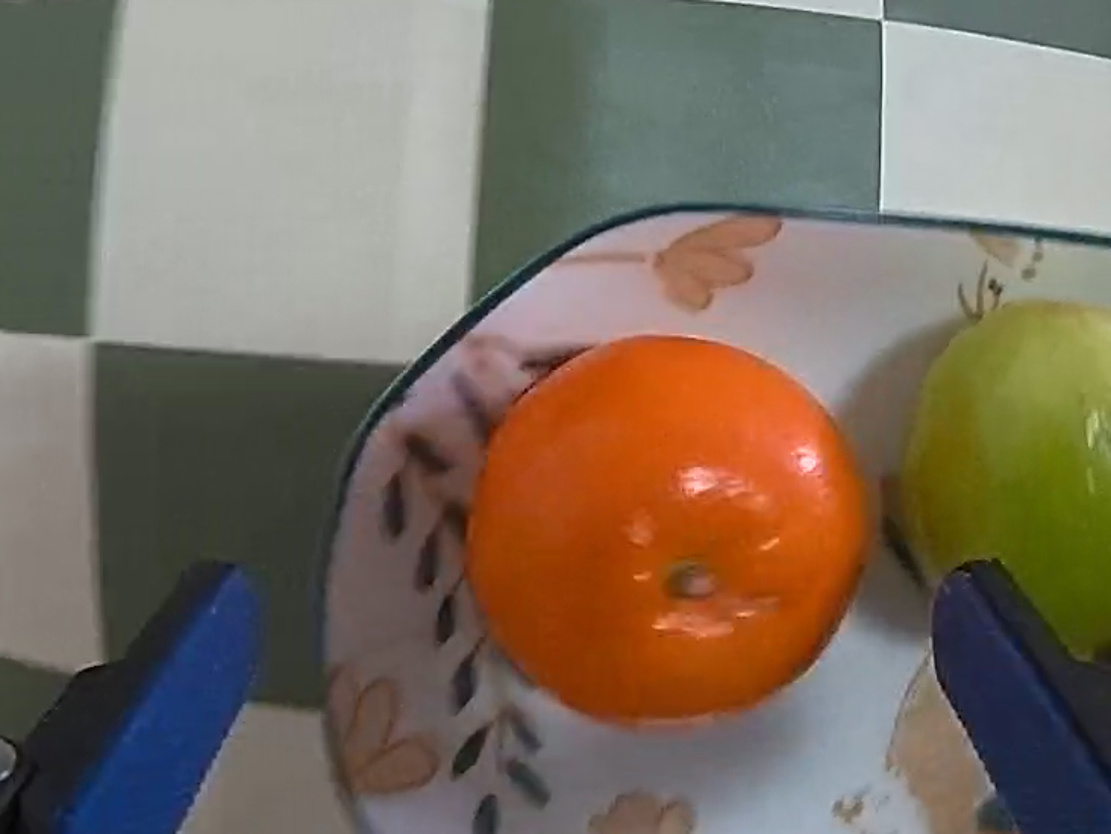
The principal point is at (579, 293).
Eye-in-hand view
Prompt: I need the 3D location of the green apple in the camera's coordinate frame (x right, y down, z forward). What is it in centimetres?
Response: (6.9, 2.4, 12.5)

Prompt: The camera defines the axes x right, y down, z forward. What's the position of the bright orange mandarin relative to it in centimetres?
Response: (1.0, 2.9, 12.1)

